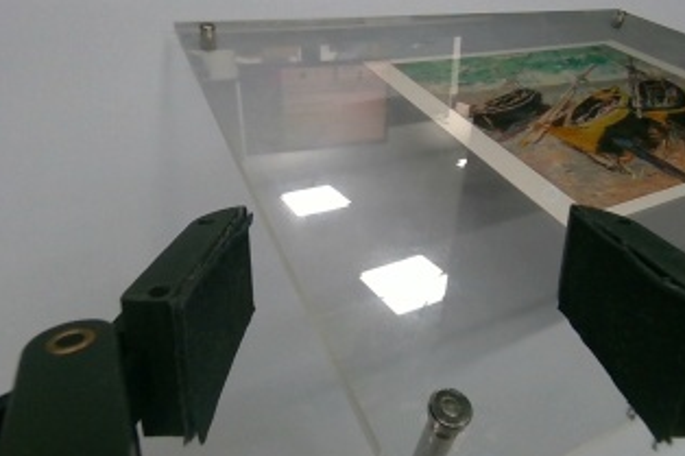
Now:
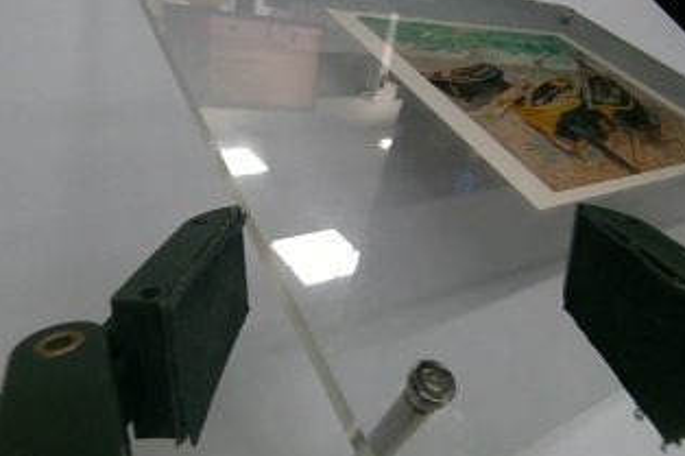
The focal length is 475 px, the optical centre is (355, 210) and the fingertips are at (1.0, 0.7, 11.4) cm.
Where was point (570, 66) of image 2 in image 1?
[618, 75]
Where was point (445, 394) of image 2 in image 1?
[460, 419]
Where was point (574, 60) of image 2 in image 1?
[624, 67]
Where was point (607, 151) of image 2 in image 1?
[656, 161]
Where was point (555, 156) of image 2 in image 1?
[594, 174]
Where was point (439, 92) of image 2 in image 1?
[473, 127]
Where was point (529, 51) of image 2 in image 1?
[572, 66]
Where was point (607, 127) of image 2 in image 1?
[658, 135]
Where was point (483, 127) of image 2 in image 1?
[517, 155]
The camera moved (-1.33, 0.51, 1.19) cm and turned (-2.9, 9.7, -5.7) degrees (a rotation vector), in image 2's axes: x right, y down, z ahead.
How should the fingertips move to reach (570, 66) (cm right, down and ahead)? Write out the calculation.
Same point in image 1: (618, 75)
Lens distortion: small
Corrected for the turn = (618, 75) rotated by (2.9, -9.7, 5.7) degrees = (536, 81)
Parallax in x = 536 - 570 = -34 px
Pixels from centre = 536 - 355 = 181 px
Depth = (focal length × move right - pixels from centre × move ahead) / parallax = (475 × (-1.33) - 181 × 1.19) / (-34) = (-631.75 - 215.39) / (-34) = -847.14 / (-34) = 24.9 cm
Right of the camera = (x - centre x) × depth / focal length = (570 - 355) × 24.9 / 475 = 11.3 cm
Down from the camera = (y - centre y) × depth / focal length = (66 - 210) × 24.9 / 475 = -7.5 cm
From the fingertips = (right, down, depth) - fingertips = (11.3, -7.5, 24.9) - (1.0, 0.7, 11.4) = (10.3, -8.2, 13.5) cm
Between the fingers? no
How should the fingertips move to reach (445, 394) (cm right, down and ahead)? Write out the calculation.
Same point in image 1: (460, 419)
Lens distortion: small
Corrected for the turn = (460, 419) rotated by (2.9, -9.7, 5.7) degrees = (358, 392)
Parallax in x = 358 - 445 = -87 px
Pixels from centre = 358 - 355 = 3 px
Depth = (focal length × move right - pixels from centre × move ahead) / parallax = (475 × (-1.33) - 3 × 1.19) / (-87) = (-631.75 - 3.57) / (-87) = -635.32 / (-87) = 7.3 cm
Right of the camera = (x - centre x) × depth / focal length = (445 - 355) × 7.3 / 475 = 1.4 cm
Down from the camera = (y - centre y) × depth / focal length = (394 - 210) × 7.3 / 475 = 2.8 cm
From the fingertips = (right, down, depth) - fingertips = (1.4, 2.8, 7.3) - (1.0, 0.7, 11.4) = (0.4, 2.1, -4.1) cm
Between the fingers? maybe
